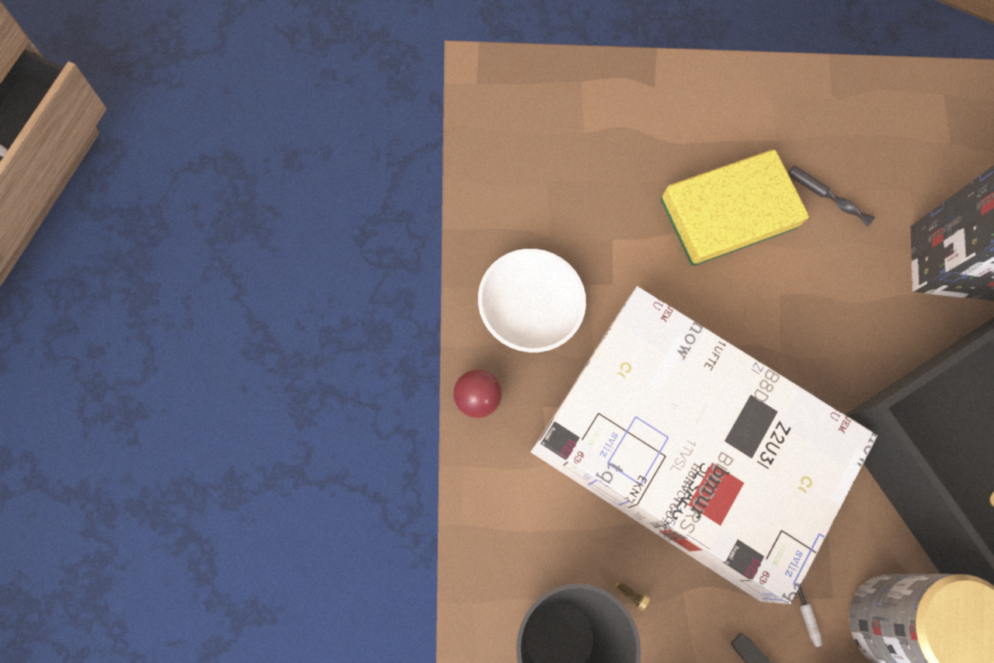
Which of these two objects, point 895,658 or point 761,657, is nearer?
point 895,658

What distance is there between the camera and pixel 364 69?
1.760m

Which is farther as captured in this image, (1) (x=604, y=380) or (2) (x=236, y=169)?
(2) (x=236, y=169)

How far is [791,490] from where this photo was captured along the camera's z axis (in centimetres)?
66.1

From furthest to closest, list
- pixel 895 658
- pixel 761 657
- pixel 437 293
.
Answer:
pixel 437 293
pixel 761 657
pixel 895 658

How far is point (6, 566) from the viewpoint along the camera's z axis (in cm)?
146.8

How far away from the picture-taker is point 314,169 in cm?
169.6

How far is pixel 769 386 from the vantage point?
68.2 centimetres

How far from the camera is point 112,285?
5.276 ft

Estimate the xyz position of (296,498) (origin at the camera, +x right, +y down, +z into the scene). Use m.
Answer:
(-0.351, 0.292, 1.528)

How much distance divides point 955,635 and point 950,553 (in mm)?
106

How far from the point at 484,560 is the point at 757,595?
0.215 m

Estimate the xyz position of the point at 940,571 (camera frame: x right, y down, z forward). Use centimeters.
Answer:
(36.2, 19.6, 71.3)

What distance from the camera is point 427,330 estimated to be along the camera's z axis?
5.331 feet

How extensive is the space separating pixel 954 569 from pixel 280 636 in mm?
1109

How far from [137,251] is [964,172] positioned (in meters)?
1.372

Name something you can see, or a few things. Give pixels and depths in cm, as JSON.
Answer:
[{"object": "plug", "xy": [810, 620], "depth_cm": 69.1}, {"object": "sponge", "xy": [733, 207], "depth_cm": 76.1}]

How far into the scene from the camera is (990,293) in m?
0.764
